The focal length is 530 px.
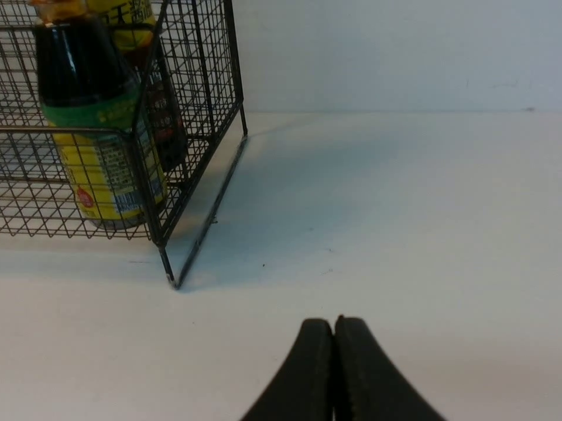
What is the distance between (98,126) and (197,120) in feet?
0.541

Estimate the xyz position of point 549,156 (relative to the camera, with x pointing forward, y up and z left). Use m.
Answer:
(0.468, 0.049, -0.243)

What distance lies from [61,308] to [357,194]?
237mm

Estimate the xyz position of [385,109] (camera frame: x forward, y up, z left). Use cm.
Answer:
(57.2, 11.0, -11.3)

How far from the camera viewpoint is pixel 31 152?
545 mm

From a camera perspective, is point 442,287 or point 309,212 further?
point 309,212

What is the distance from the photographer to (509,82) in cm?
53.3

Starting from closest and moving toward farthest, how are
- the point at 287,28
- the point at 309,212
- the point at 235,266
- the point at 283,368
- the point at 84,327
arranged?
1. the point at 283,368
2. the point at 84,327
3. the point at 235,266
4. the point at 309,212
5. the point at 287,28

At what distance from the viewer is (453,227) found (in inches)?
15.58

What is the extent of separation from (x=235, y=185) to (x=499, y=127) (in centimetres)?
27.1

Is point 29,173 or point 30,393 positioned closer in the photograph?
point 30,393

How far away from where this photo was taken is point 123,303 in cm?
35.7

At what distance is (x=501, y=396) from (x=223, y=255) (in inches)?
8.18

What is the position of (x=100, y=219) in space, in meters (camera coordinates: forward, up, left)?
(0.341, -0.006, 0.112)

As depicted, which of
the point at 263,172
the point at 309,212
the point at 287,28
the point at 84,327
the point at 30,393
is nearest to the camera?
the point at 30,393

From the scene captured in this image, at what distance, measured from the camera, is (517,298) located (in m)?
0.331

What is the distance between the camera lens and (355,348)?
0.097 m

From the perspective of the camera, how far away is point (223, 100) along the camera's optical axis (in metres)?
0.490

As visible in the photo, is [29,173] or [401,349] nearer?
[401,349]

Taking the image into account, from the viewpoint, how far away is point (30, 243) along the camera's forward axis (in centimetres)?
42.0

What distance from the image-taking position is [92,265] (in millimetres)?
391

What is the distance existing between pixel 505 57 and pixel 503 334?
32.3 cm

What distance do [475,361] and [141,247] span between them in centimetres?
24.8
